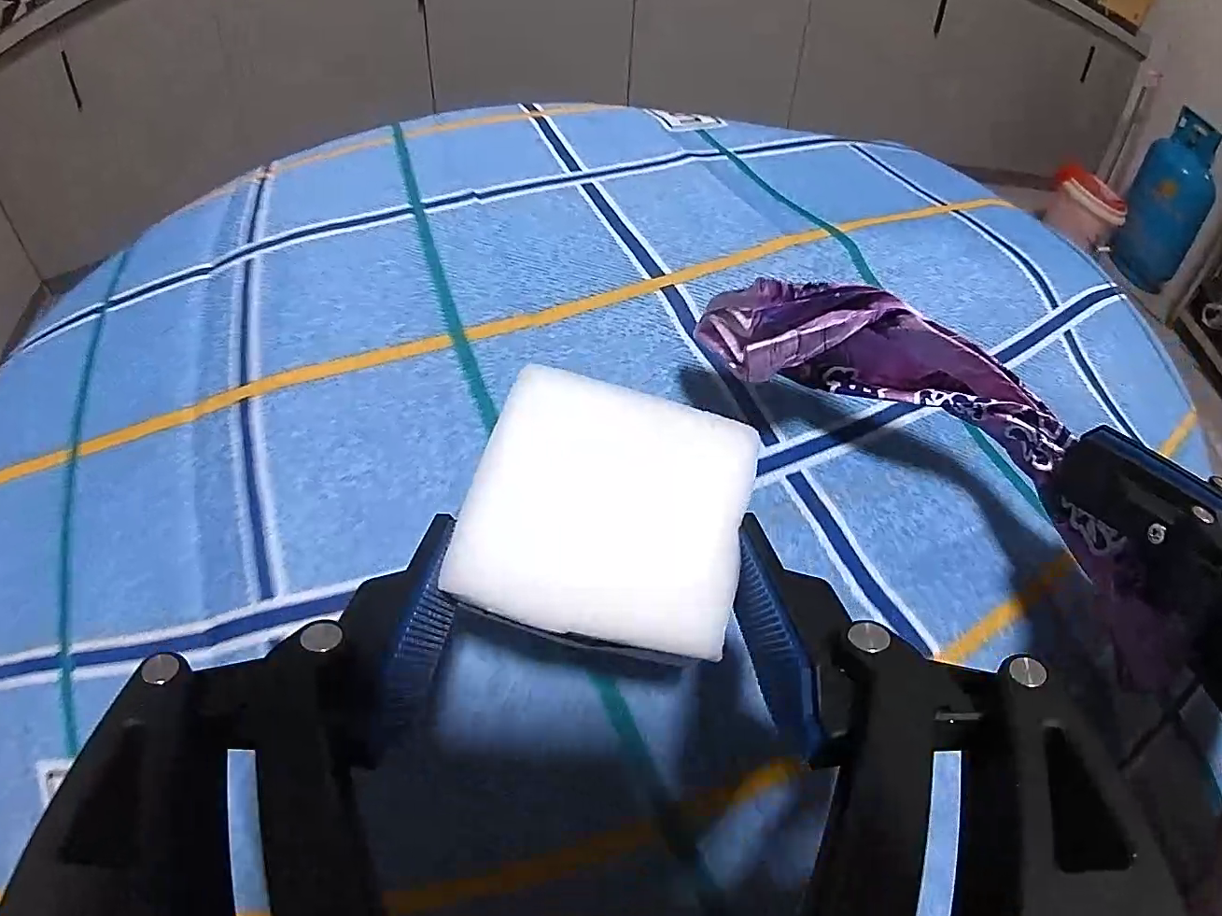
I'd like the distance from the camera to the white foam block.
107 mm
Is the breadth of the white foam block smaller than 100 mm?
Yes
